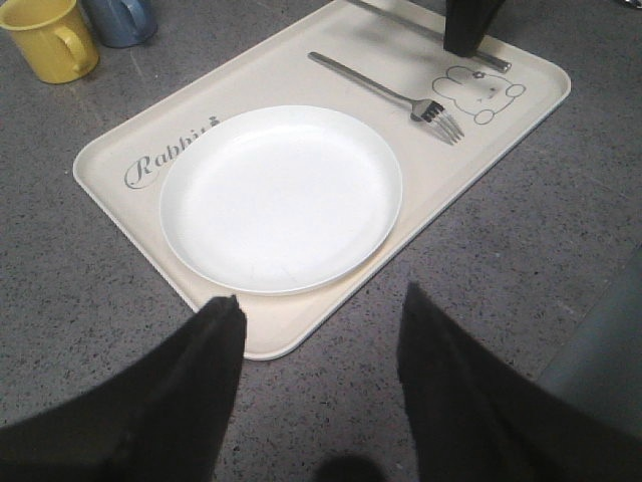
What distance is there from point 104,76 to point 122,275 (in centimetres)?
25.4

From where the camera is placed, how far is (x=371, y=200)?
0.378m

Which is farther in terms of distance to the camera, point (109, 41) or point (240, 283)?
point (109, 41)

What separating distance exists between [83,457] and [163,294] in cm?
30.0

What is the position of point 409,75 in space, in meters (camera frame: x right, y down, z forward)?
(0.085, -0.138, 0.475)

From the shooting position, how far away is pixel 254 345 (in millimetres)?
316

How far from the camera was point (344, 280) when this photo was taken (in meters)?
0.339

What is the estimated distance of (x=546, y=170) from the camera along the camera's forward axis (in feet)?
1.287

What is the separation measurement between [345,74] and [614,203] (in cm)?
26.0

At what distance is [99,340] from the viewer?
33.0 cm

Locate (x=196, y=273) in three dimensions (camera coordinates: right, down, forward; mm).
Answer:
(-90, 39, 352)

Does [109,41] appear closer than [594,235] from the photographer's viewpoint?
No

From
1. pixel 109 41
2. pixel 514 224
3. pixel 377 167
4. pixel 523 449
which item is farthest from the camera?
pixel 109 41

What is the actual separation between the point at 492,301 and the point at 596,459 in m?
0.276

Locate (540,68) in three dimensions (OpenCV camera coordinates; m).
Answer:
(0.202, -0.138, 0.458)

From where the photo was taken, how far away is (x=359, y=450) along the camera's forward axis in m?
0.278

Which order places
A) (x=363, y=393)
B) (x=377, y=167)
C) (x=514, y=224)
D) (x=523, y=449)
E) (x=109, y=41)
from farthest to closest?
1. (x=109, y=41)
2. (x=377, y=167)
3. (x=514, y=224)
4. (x=363, y=393)
5. (x=523, y=449)

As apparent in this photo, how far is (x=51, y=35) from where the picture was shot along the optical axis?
0.464 metres

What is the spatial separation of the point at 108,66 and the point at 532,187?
1.423 ft

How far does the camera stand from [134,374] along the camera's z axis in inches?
3.23

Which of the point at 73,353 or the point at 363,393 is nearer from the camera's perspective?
the point at 363,393

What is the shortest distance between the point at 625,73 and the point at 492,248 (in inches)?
9.60

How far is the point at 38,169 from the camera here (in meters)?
0.436
